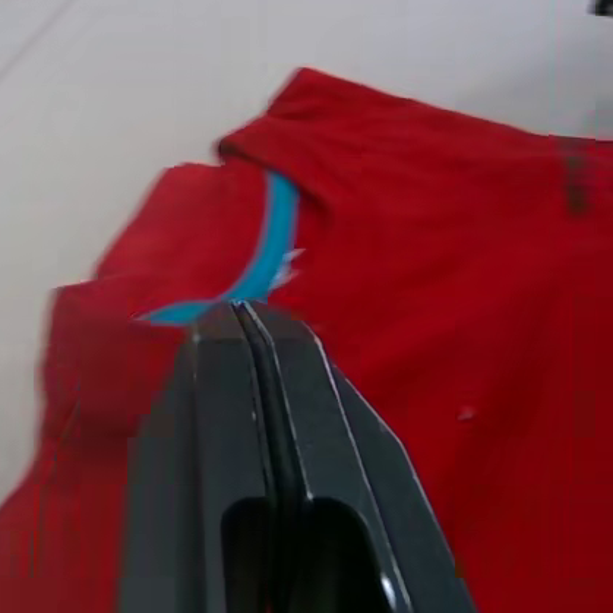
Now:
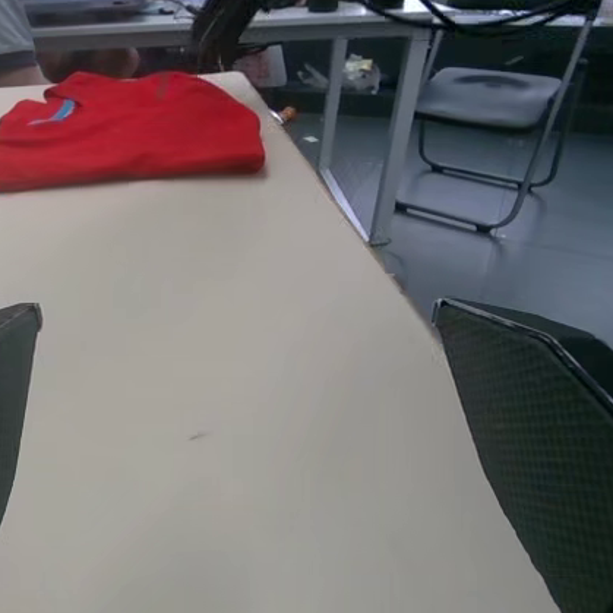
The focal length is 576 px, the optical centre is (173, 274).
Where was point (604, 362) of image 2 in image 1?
on the gripper
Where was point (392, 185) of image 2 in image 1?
out of view
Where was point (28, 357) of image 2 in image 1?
on the gripper
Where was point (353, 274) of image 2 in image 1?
out of view
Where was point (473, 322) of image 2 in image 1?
on the gripper
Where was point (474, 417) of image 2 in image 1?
on the gripper
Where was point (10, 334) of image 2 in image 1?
on the gripper
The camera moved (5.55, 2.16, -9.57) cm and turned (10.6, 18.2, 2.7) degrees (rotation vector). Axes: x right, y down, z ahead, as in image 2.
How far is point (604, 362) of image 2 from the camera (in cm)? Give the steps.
In image 1: it moves with the camera, so can't triangulate
Estimated depth ≈ 6.9 cm
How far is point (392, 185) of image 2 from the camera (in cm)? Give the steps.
In image 1: out of view, so can't triangulate
Estimated depth ≈ 127.3 cm
